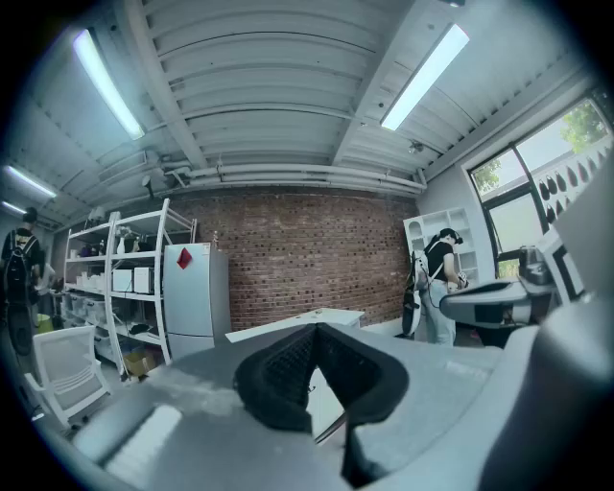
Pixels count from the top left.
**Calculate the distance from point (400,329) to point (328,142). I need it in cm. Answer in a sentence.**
Point (400,329) and point (328,142) sit about 296.3 centimeters from each other.

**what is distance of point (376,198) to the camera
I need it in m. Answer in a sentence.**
From the viewpoint of this photo, point (376,198) is 2.265 meters away.

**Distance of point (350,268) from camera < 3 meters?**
Yep

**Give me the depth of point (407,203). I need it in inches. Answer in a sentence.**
The distance from the camera to point (407,203) is 94.7 inches.

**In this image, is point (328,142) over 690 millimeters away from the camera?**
Yep

